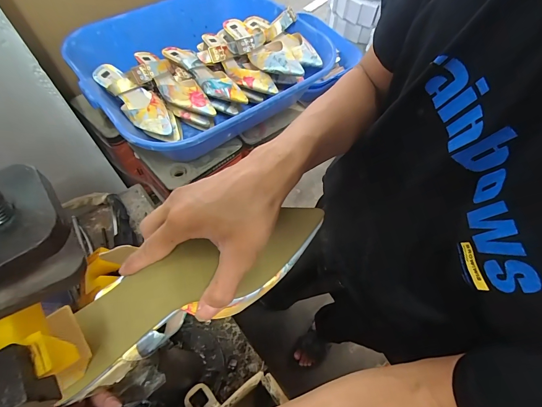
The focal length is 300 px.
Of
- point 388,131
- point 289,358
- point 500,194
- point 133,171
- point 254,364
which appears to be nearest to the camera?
point 500,194

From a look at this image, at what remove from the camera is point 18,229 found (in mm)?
119

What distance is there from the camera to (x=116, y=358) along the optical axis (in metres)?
0.24

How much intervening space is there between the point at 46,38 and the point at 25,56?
31.17 inches

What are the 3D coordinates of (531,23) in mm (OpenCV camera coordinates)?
(148, -103, 167)

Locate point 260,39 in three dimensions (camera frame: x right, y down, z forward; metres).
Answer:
(-0.027, -0.408, 0.733)

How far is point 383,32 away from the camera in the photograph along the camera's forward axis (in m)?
0.32

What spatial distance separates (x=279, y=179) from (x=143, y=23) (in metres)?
0.82

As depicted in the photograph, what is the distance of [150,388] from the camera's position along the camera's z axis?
0.34 metres

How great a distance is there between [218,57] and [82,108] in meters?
0.42

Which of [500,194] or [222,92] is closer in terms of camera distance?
[500,194]

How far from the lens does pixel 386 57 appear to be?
311 millimetres

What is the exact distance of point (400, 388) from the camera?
0.28m

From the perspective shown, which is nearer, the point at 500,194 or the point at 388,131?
the point at 500,194

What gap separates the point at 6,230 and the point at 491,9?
0.28m

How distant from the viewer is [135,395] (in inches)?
13.36

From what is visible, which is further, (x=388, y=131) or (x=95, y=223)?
(x=95, y=223)

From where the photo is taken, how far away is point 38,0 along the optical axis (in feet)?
3.00

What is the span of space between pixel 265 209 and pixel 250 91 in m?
0.60

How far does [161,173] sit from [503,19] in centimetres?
71.5

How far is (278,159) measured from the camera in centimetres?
25.5

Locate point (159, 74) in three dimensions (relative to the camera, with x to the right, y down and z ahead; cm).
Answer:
(-26.9, -31.0, 70.9)

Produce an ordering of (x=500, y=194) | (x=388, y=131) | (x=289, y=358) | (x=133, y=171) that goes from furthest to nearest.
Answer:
(x=289, y=358) > (x=133, y=171) > (x=388, y=131) > (x=500, y=194)
